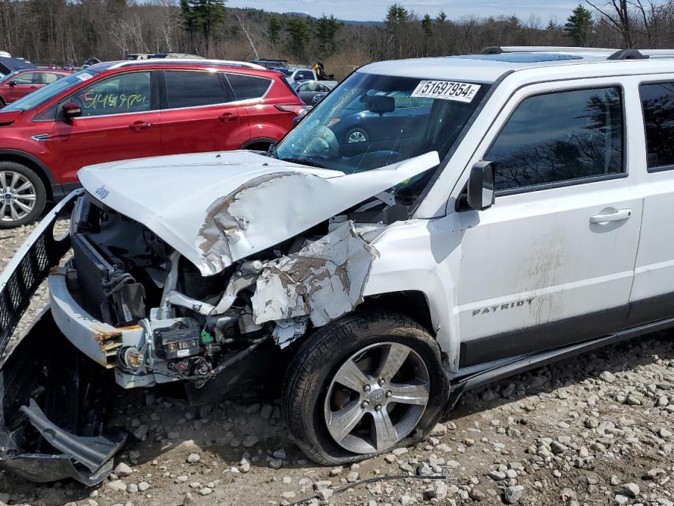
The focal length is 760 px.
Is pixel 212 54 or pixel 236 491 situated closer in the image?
pixel 236 491

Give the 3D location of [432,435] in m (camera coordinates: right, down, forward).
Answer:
(0.52, 1.00, 4.13)

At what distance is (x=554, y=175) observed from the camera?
4003 mm

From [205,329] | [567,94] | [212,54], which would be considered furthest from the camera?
[212,54]

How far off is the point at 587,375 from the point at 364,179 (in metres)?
2.35

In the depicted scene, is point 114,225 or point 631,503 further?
point 114,225

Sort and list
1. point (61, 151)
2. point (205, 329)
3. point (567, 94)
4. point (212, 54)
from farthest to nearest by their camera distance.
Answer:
point (212, 54), point (61, 151), point (567, 94), point (205, 329)

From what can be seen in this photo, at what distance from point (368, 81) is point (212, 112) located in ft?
16.3

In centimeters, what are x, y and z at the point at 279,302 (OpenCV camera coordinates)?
(-25, 22, 337)

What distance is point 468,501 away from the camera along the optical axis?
3567 mm

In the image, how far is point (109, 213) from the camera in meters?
4.37

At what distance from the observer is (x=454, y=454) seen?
396cm

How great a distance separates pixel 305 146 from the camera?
15.1 feet

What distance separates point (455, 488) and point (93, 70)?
7.42 meters

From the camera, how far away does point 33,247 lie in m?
4.40

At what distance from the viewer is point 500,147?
3.86 metres

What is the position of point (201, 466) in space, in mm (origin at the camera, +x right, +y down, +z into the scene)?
(-689, 1091, 3887)

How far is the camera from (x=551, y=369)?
493 cm

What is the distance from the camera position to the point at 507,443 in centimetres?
407

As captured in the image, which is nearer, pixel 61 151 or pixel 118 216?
pixel 118 216

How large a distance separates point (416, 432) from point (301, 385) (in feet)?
2.59

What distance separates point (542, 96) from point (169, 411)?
271 cm

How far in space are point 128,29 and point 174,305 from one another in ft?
260
